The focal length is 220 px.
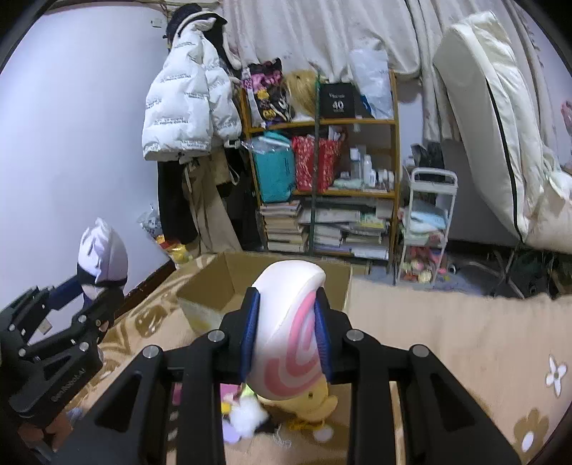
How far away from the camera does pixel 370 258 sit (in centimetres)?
107.3

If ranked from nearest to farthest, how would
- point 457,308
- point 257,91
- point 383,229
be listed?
point 457,308, point 257,91, point 383,229

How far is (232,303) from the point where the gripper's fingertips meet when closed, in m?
0.341

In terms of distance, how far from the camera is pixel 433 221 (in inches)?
29.71

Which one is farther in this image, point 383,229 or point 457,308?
point 383,229

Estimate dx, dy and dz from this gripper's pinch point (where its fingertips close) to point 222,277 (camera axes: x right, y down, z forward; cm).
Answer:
(-12.4, 4.2, 28.6)

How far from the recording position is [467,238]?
1.035 meters

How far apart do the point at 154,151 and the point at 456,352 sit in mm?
997

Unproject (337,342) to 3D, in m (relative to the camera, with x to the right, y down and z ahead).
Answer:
(0.019, 0.039, 0.074)

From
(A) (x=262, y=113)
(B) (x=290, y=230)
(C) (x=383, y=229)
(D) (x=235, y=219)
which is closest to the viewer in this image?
(A) (x=262, y=113)

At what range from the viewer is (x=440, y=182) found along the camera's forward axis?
64.3 cm

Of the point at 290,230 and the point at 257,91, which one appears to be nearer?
the point at 257,91

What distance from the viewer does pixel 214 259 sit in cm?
39.1

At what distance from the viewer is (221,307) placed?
0.417m

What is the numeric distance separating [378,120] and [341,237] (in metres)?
0.590

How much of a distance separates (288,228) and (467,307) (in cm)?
90.0

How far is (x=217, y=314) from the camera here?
26.9cm

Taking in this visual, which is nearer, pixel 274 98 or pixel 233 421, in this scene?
pixel 233 421

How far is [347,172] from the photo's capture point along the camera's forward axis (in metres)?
1.063

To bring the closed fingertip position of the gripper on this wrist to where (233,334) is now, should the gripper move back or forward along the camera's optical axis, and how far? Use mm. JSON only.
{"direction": "back", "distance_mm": 51}

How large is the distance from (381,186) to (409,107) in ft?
1.595

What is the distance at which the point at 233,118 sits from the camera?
0.861m

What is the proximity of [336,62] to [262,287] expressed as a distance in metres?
1.070

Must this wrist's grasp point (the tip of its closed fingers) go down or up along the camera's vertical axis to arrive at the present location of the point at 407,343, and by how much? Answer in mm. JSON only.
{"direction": "down", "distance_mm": 141}

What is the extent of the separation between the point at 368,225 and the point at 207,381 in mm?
1045

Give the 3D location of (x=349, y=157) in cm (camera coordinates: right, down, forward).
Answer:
(31.7, -39.8, 101.7)

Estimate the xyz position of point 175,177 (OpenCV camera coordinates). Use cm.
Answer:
(-53.3, -29.2, 94.8)
